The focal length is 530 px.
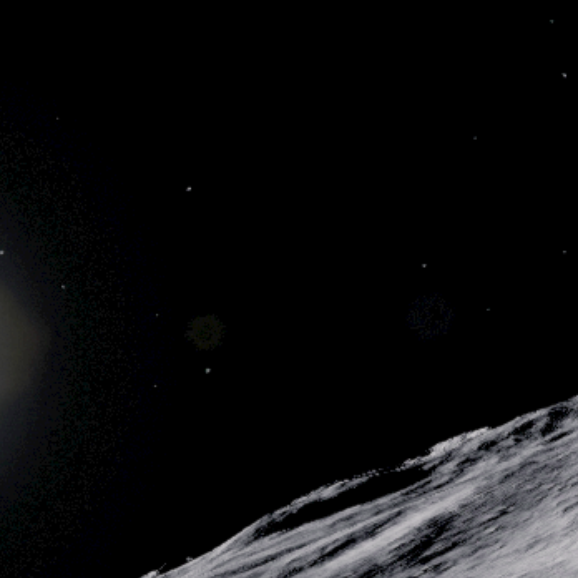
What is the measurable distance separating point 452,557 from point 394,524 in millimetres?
26128

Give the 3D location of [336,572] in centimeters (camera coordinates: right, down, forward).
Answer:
(355, 2126, 3760)

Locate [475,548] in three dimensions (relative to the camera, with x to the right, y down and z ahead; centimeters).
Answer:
(1080, 1523, 2920)

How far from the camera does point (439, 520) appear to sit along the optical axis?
137 ft

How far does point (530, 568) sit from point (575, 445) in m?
41.7

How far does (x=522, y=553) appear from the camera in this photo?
24378 mm

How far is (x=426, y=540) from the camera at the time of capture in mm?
36172

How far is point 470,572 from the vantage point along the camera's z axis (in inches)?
968

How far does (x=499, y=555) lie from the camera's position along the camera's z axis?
25934 mm

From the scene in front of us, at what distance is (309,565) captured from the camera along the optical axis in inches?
2057

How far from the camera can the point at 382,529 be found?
54.0 metres

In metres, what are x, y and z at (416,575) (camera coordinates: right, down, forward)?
(7.14, 16.25, 28.29)

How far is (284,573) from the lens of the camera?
172ft

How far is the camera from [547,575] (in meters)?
19.1
